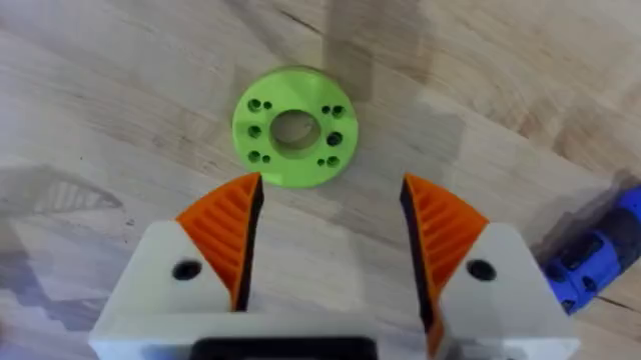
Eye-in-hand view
How far does the camera sit from the disc? Report lengths in centimeters. Tell me briefly. Write 'skip' for anything that's not in the picture. -> The depth of the disc is 27.2 cm.
Work out how far the point at column 580, row 49 is from the camera's viewpoint. Report lengths in centimeters. Use a full sentence. -> From the lens, the point at column 580, row 49 is about 26.1 cm away.
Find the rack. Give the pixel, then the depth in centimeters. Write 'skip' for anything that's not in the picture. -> skip
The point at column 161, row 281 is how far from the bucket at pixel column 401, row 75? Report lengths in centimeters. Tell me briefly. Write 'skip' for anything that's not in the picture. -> skip
Could you work out the distance between the point at column 591, row 172 and the point at column 24, row 272? Report lengths in centimeters. Use a full sentence. -> Measured in 3D, the distance from the point at column 591, row 172 to the point at column 24, row 272 is 51.0 cm.
